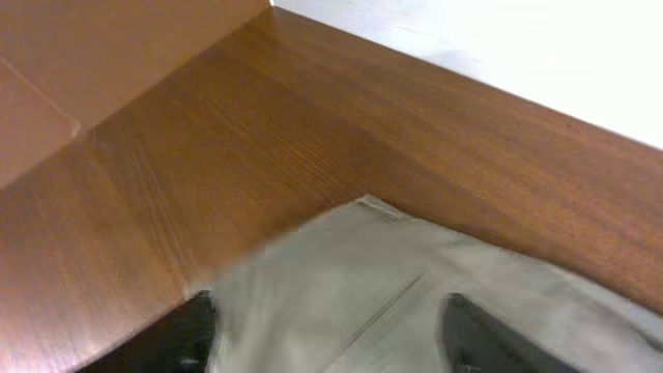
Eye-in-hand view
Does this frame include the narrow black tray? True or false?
false
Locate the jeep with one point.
I can't tell, because I don't see any jeep.
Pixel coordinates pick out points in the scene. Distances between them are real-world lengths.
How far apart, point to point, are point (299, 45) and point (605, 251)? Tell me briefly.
Roughly 19.8 inches in a straight line.
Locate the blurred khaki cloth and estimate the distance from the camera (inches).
(414, 290), 11.9 inches
